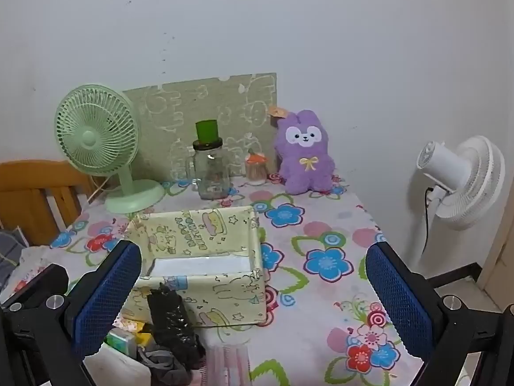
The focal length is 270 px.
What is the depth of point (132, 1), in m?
0.607
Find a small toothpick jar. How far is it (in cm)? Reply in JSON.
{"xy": [257, 168], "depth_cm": 69.6}
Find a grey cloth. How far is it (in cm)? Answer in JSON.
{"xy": [162, 363], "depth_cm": 22.3}
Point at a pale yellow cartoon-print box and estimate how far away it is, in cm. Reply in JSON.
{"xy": [242, 305], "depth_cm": 29.4}
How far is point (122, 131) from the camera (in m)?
0.528
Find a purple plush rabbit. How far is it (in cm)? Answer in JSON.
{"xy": [306, 152], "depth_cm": 64.5}
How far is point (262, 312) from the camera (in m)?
0.301
